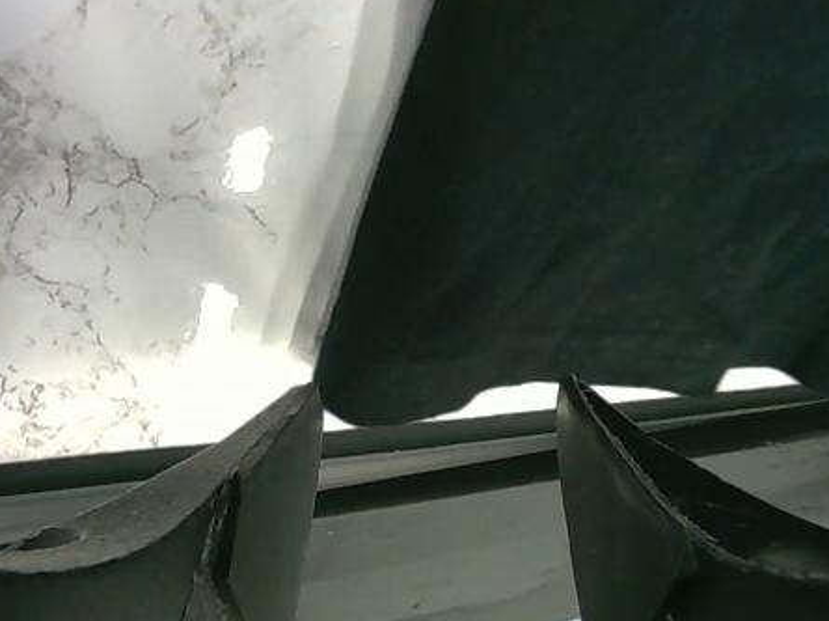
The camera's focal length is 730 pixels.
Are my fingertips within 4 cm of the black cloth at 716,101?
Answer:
No.
